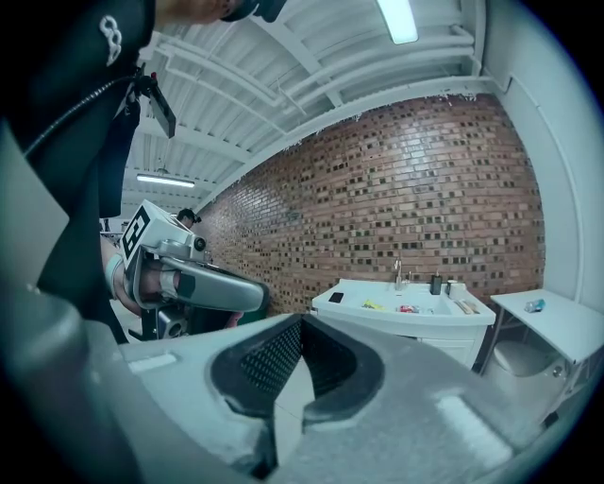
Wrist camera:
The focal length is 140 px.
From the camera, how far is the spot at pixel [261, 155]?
~1.8 m
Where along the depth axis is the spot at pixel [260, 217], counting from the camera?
~1.8 m
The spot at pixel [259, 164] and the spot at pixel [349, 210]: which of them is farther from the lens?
the spot at pixel [259, 164]
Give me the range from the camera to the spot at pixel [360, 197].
~1.0 m
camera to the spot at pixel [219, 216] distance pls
~2.6 m
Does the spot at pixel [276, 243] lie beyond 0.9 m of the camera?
yes
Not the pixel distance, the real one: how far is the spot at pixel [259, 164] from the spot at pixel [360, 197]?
~1.5 m
